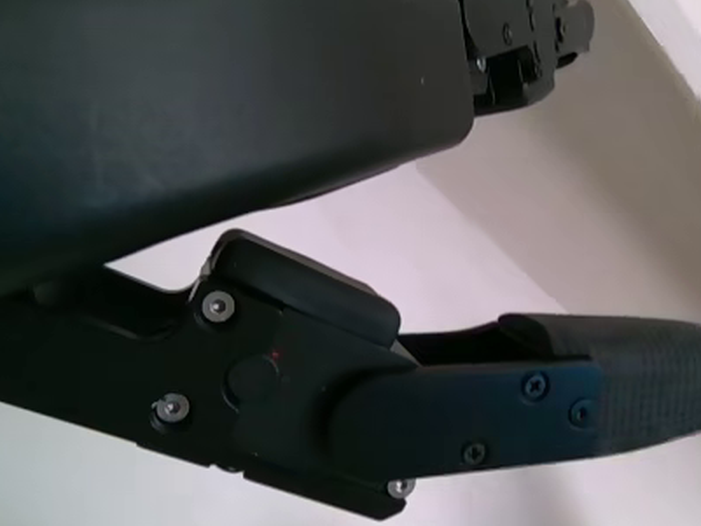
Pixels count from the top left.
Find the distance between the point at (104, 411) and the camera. 0.078 meters
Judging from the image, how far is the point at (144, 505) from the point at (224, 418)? 0.157 meters
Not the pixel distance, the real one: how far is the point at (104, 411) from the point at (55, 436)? 0.154 meters
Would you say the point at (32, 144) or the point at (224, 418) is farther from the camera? The point at (224, 418)
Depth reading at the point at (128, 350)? 0.077 meters
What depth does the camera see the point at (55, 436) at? 0.214 meters
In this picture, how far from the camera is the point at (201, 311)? 0.080 meters
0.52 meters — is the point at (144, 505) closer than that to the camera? Yes
